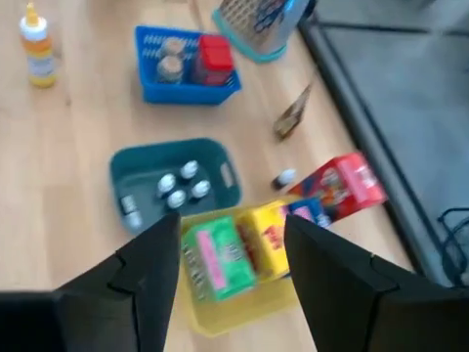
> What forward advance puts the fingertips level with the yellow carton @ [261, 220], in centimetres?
Roughly 18.6 cm.
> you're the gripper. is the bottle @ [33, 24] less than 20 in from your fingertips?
yep
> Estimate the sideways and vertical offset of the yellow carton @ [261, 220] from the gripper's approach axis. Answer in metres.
The gripper should go 0.044 m to the right and 0.099 m down.
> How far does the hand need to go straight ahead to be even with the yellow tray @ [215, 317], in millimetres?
It's 199 mm.
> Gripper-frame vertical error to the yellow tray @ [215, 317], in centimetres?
The gripper's vertical error to the yellow tray @ [215, 317], expressed in its own frame, is 23.7 cm down.
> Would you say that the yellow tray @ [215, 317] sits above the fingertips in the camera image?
Nope.
